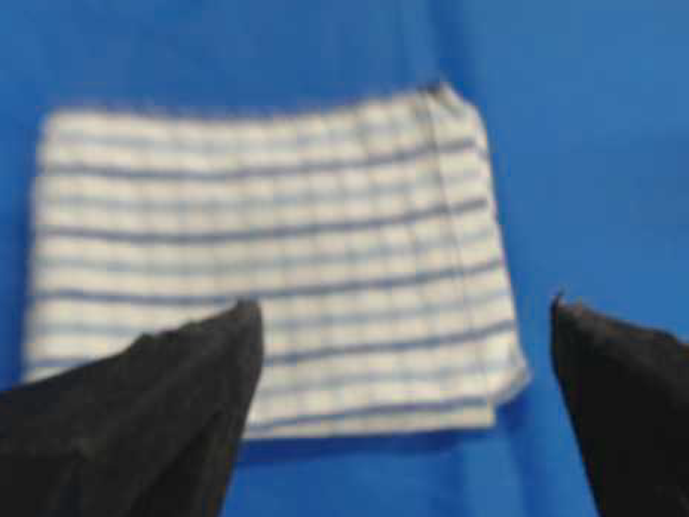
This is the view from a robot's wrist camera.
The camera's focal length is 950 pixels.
**Question:** Quick one: the point at (223,107) nearer the lens than the point at (158,354)? (Y/N)
**Answer:** N

**Question:** If I'm looking through this camera, how far away is the point at (422,239) in meters? Number only.
**Answer:** 0.385

**Question:** Work out how far the point at (357,147) is from the camera's viewpoint. (in meters) Number only.
**Answer:** 0.403

**Question:** what's the real distance the point at (223,107) to the point at (97,48)
(in meters) Number only.
**Answer:** 0.069

**Question:** Which is farther away in this picture, the point at (633,45) or the point at (379,459)?
**Answer:** point at (633,45)

**Question:** For the log: distance between the point at (379,459) and the point at (422,239) in meters? Number only.
**Answer:** 0.091

